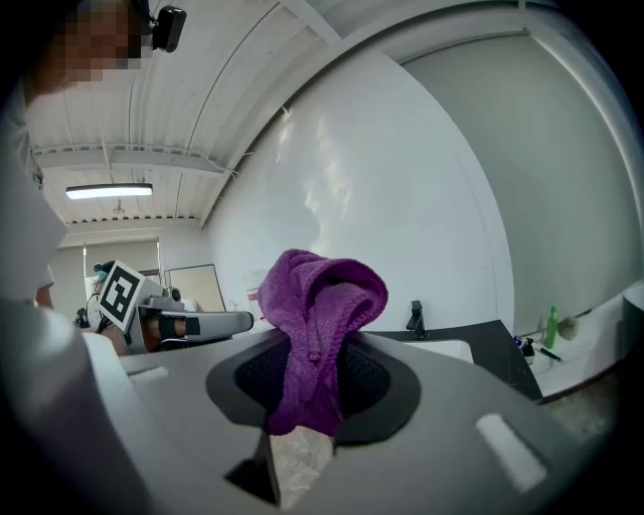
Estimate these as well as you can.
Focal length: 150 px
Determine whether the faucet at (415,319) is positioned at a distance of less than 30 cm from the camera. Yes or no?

No.

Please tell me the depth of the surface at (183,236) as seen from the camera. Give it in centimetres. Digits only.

272.0

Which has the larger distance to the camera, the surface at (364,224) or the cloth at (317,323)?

surface at (364,224)

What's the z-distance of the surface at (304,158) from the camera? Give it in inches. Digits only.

43.7

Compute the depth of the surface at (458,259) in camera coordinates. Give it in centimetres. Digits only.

59.5

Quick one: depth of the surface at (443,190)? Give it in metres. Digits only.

0.602

